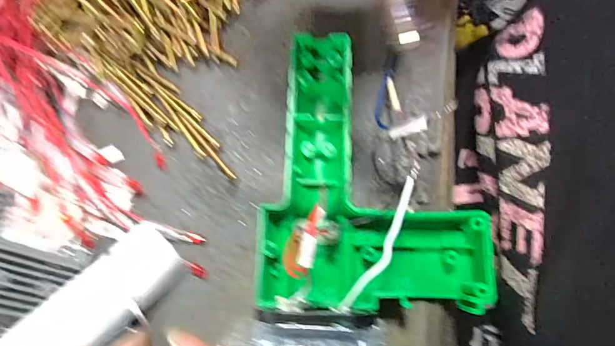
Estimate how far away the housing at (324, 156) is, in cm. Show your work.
Edge pixels: (334, 31), (334, 308)
Physical span ≈ 15.2 cm
Apparent span = 308 - 31 = 277 px
Focal length ≈ 400 px
Depth = focal length * physical span / apparent span = 400 * 15.2 / 277 = 21.9 cm
